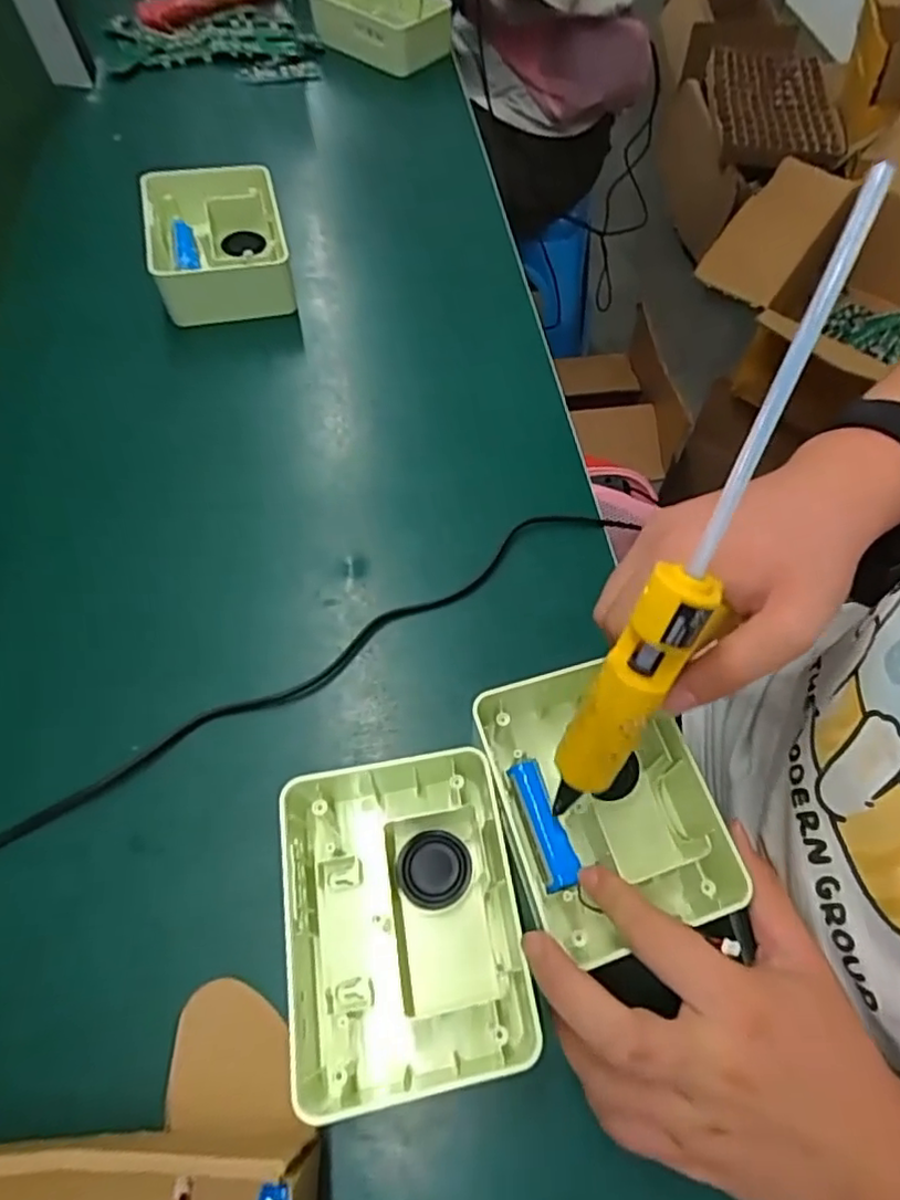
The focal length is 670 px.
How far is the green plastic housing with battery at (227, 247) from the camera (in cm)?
57.1
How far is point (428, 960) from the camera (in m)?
0.30
